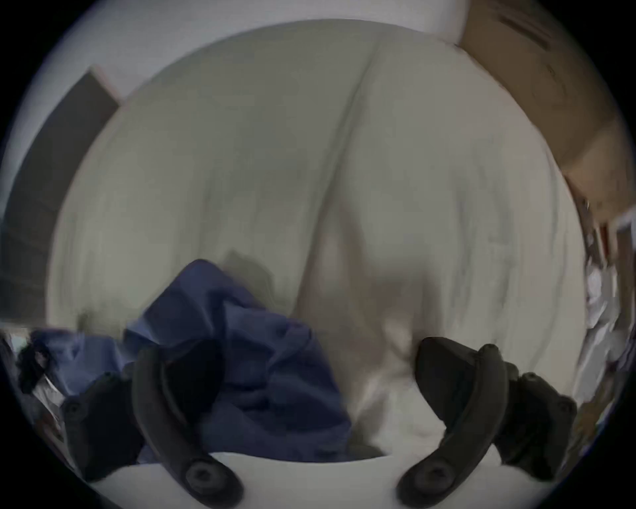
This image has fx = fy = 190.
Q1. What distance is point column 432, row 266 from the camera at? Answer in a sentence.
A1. It's about 85 mm away.

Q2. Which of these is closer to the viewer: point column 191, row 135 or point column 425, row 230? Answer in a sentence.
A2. Point column 425, row 230 is closer to the camera.

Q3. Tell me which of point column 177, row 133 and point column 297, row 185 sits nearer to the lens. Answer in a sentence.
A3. The nearer one is point column 297, row 185.

